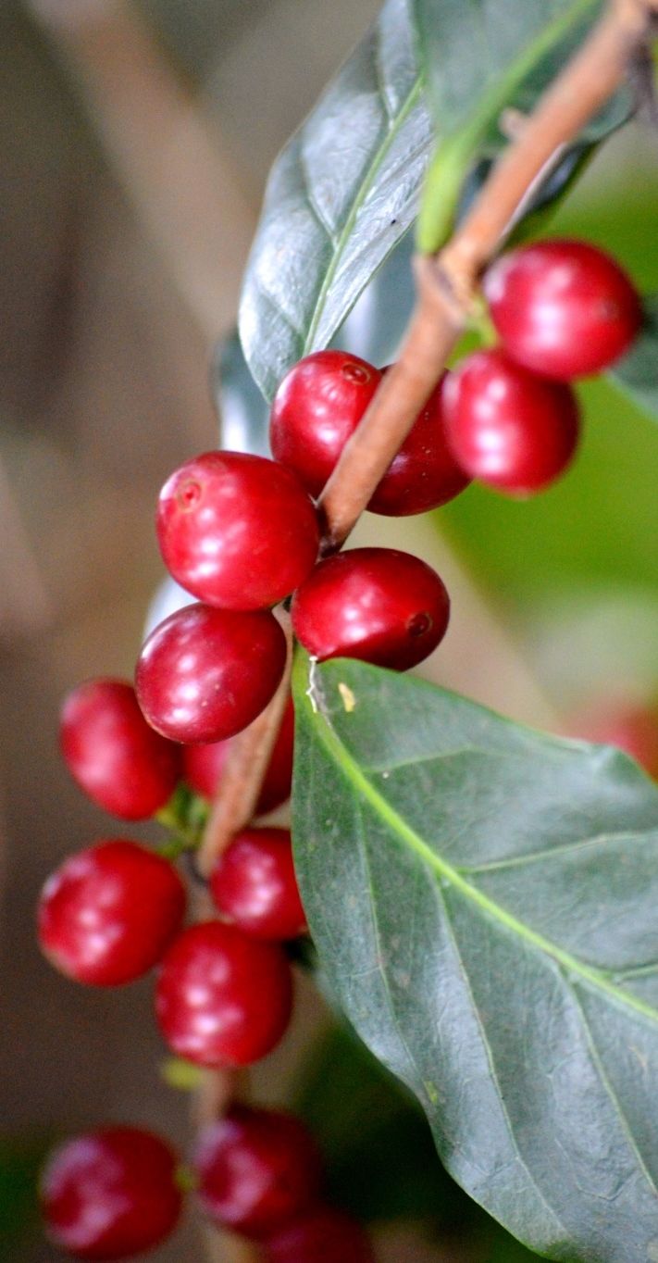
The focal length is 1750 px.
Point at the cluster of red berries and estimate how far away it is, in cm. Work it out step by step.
Location: (236, 681)
Endpoints: (77, 1249), (525, 249)
Apparent size = √((525 − 77)² + (1249 − 249)²) = 1096 px
Real size ≈ 10.8 cm
Distance = focal length × real size / apparent size = 1750 × 10.8 / 1096 = 17.2 cm
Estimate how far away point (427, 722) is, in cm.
16.4
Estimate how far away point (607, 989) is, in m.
0.160
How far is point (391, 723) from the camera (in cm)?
16.6
